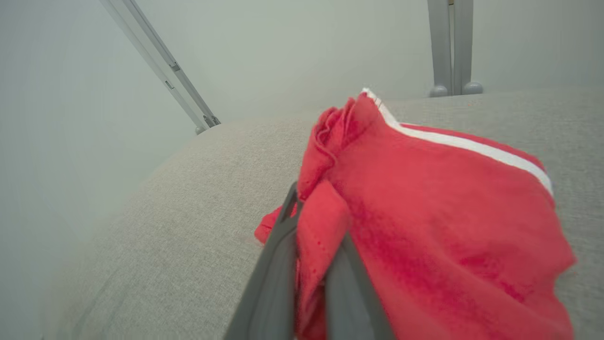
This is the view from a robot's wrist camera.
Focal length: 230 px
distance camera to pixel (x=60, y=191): 666 millimeters
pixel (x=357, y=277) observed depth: 62 millimeters
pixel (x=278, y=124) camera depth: 425 millimeters
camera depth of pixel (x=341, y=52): 611 millimeters
